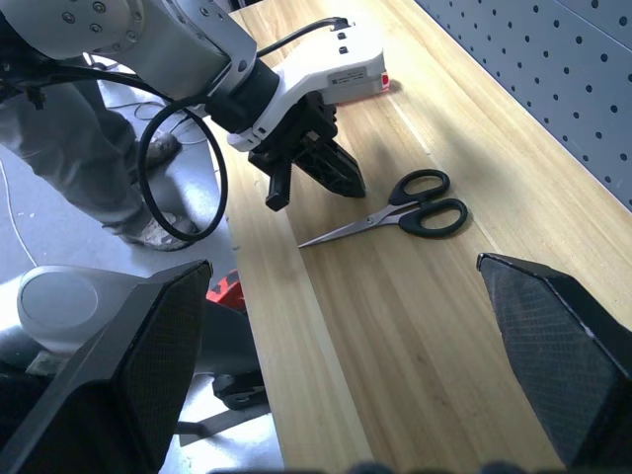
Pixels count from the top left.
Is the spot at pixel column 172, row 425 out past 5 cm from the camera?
Yes
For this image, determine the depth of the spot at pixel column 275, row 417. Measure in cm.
25.7 cm
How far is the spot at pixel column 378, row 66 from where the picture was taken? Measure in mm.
230 mm
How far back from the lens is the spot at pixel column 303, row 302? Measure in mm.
293 mm
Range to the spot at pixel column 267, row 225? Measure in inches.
13.2 in
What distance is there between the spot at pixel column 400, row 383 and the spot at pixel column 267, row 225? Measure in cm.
16.5 cm
